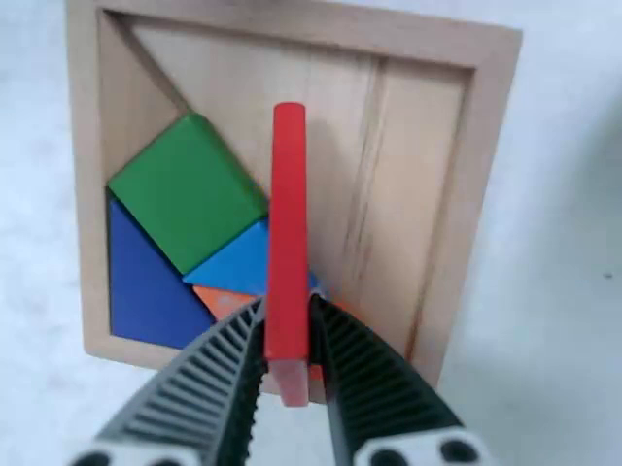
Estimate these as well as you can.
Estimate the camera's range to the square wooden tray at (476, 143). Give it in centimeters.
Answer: Close to 12 centimeters.
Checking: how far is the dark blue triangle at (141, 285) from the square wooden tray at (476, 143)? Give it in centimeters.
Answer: Roughly 11 centimeters in a straight line.
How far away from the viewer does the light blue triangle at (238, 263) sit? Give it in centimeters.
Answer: Its depth is about 14 centimeters.
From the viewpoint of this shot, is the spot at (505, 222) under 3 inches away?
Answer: No.
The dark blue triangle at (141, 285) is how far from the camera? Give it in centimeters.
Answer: 15 centimeters.
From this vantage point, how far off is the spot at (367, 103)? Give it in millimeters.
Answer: It's about 126 millimeters away.
